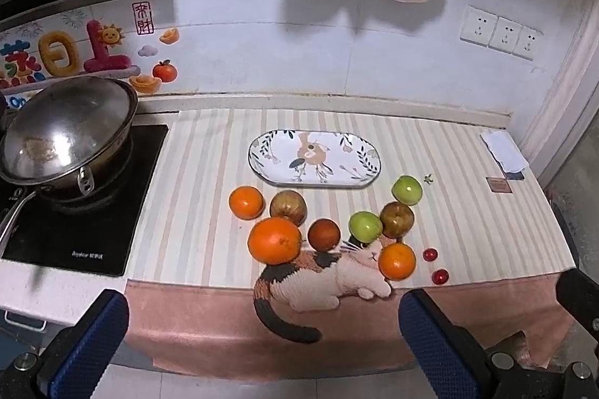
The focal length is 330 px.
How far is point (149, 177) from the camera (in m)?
0.669
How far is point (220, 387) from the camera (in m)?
1.062
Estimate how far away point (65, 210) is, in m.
0.600
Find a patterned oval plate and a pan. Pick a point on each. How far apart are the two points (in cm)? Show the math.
Patterned oval plate: pixel (285, 157), depth ≈ 69.7 cm
Pan: pixel (62, 142), depth ≈ 48.8 cm
Offset across the image ≈ 39.5 cm
Depth offset = 69.7 − 48.8 = 20.9 cm
Distance = √(offset across the image² + depth offset²) = √(39.5² + 20.9²) = 44.7 cm
